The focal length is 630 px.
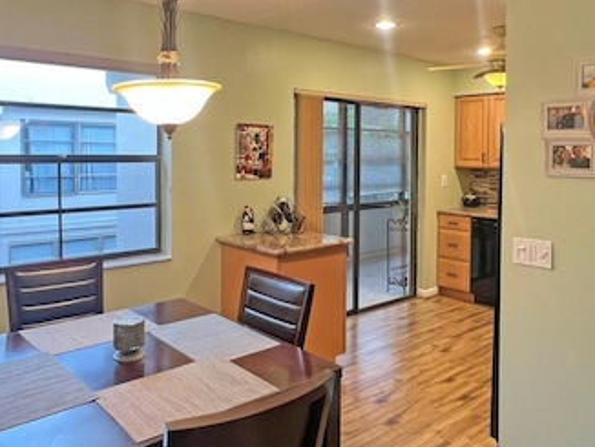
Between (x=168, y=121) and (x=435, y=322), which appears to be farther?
(x=435, y=322)

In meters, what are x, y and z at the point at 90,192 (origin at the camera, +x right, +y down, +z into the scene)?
(-1.30, -0.18, 3.92)

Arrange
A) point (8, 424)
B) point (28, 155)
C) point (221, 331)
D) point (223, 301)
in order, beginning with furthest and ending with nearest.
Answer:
point (223, 301) > point (28, 155) > point (221, 331) > point (8, 424)

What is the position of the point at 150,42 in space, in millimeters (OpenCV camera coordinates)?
(-896, -1086, 3900)

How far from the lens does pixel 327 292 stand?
4.32 meters

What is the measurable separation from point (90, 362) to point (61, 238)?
6.07 feet

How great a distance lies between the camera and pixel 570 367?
248 centimetres

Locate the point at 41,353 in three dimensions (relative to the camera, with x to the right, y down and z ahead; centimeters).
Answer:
(-92, 47, 219)

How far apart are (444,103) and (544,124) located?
4116mm

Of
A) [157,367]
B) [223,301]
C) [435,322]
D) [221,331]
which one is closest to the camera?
[157,367]

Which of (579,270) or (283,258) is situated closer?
(579,270)

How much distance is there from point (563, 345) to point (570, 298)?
20 cm

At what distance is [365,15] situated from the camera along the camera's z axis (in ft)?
14.1

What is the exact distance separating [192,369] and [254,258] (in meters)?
2.08

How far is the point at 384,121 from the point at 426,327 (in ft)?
6.70

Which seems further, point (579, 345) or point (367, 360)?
point (367, 360)

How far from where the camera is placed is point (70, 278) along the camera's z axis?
2.87 metres

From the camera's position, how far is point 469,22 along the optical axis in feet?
14.7

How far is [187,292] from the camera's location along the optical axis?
13.8 feet

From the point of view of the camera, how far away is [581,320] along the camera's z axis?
2.44 m

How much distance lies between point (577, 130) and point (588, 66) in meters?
0.23

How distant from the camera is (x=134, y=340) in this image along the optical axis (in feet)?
7.09

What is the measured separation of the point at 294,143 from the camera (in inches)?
197
